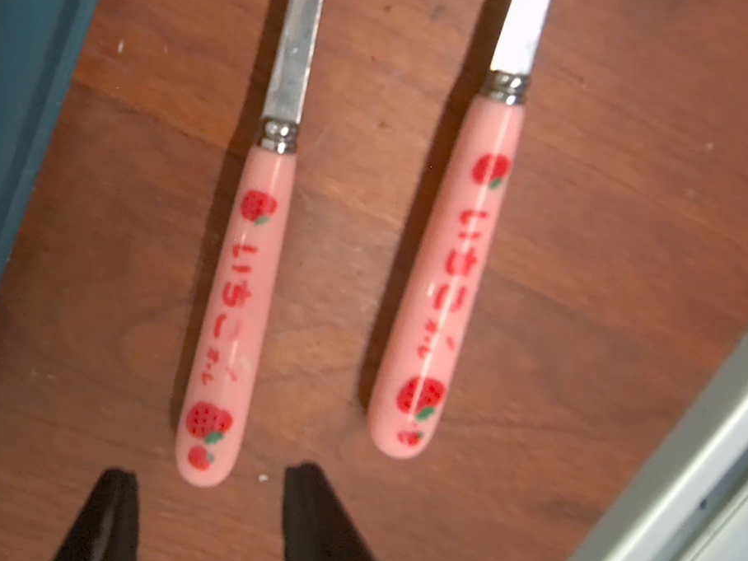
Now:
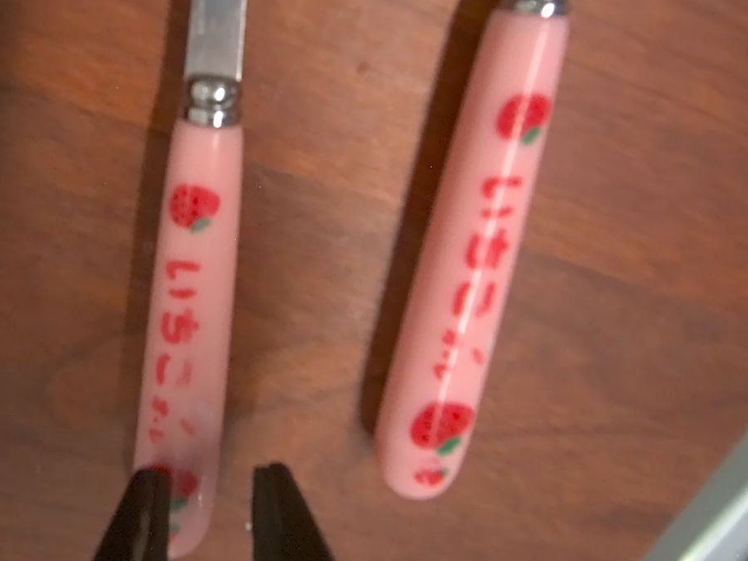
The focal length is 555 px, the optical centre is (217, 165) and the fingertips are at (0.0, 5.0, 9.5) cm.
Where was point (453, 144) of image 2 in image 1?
[442, 185]
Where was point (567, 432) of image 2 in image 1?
[518, 426]
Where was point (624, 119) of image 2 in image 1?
[567, 182]
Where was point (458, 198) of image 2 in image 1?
[443, 222]
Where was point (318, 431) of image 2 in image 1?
[324, 401]
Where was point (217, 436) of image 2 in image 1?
[250, 386]
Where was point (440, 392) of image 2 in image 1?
[422, 368]
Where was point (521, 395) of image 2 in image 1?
[484, 389]
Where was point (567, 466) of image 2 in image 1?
[518, 456]
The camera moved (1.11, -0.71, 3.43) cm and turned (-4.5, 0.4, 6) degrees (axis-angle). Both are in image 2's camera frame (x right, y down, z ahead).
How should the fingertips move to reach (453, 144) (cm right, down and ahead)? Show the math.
Match in image 1: (442, 185)
Lens distortion: small, but non-square pixels can throw off triangulation
Depth by eye ≈ 8.3 cm
Right of the camera = (x − centre x) × depth / focal length = (453 − 217) × 8.3 / 555 = 3.5 cm
Down from the camera = (y − centre y) × depth / focal length = (144 − 165) × 8.3 / 555 = -0.3 cm
Offset = (right, down, depth) − fingertips = (3.5, -0.3, 8.3) − (0.0, 5.0, 9.5) = (3.5, -5.3, -1.2) cm
Is that point where the fingertips would close? no
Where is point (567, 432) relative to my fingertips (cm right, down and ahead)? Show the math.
Match in image 1: (518, 426)
Lens distortion: small
With the camera's turn undone = (518, 426) rotated by (4.5, -0.4, -6) degrees = (526, 343)
Parallax in y = 343 − 432 = -89 px
Pixels from centre = 343 − 165 = 178 px
Depth = (focal length × move down − pixels from centre × move ahead) / parallax = (555 × (-0.71) − 178 × 3.43) / (-89) = (-394.05 − 610.54) / (-89) = -1004.59 / (-89) = 11.3 cm
Right of the camera ≈ 7.2 cm
Down from the camera ≈ 5.1 cm
Offset = (right, down, depth) − fingertips = (7.2, 5.1, 11.3) − (0.0, 5.0, 9.5) = (7.2, 0.1, 1.8) cm
Is that point where the fingertips would close? no
